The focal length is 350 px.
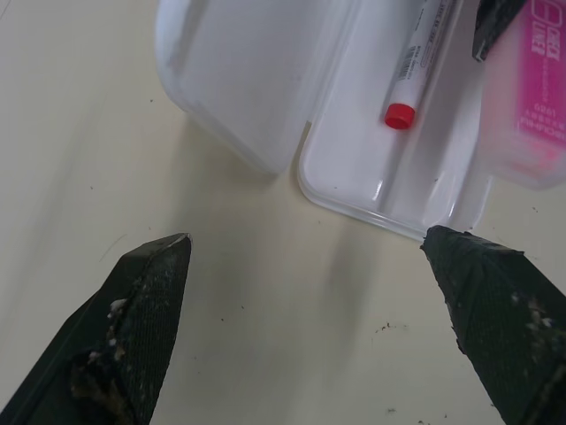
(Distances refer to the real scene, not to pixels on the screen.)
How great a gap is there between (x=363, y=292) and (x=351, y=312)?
11mm

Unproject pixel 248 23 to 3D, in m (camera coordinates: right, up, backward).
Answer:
(-0.011, 0.061, -0.110)

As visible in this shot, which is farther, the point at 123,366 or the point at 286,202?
the point at 286,202

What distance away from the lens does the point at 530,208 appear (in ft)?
0.54

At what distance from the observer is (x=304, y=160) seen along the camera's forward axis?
0.17 m

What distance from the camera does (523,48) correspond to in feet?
0.35

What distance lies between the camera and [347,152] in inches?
6.78

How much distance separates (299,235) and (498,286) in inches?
4.21

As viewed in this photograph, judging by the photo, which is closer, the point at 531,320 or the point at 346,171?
the point at 531,320

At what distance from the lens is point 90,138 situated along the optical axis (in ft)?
0.60

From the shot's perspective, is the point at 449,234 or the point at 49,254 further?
the point at 49,254

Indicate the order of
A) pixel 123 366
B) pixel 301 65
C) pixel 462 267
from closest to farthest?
pixel 123 366
pixel 462 267
pixel 301 65

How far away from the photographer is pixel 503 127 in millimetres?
102

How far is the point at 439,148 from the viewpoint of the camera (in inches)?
6.71

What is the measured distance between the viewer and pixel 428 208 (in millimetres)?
167

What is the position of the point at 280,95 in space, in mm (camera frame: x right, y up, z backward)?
(-1, 50, -147)

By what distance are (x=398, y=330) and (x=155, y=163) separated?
0.478 feet

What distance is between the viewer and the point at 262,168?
155 millimetres

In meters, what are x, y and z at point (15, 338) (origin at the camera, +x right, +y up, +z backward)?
(-0.133, -0.062, -0.172)

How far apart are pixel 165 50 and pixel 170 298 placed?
59 millimetres

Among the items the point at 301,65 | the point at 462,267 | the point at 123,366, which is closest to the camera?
the point at 123,366

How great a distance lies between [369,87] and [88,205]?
0.511 feet
